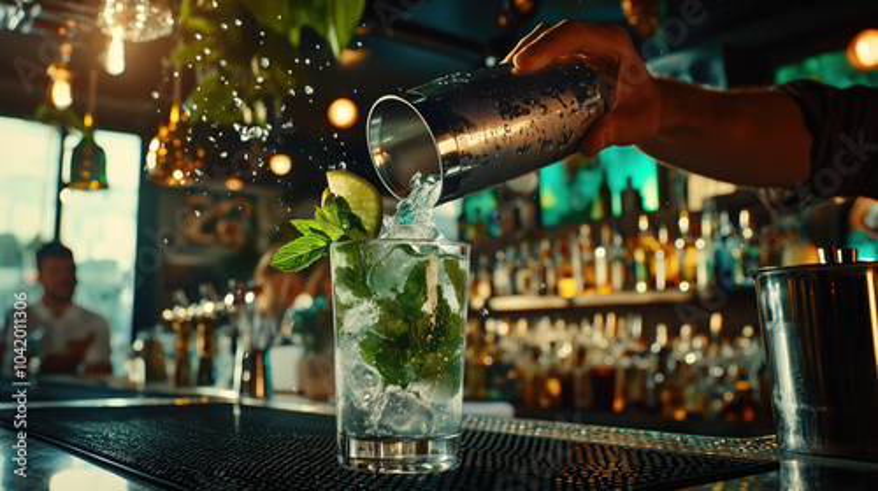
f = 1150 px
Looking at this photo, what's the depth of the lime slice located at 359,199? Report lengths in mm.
Estimated at 744mm.

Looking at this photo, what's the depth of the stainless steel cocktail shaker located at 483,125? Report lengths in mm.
Estimated at 742mm.

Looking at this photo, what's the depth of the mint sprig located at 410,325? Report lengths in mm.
Estimated at 690mm.

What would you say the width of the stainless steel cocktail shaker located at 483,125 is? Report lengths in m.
roughly 0.075m

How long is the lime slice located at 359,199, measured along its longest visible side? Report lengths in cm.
That's around 4.8cm.

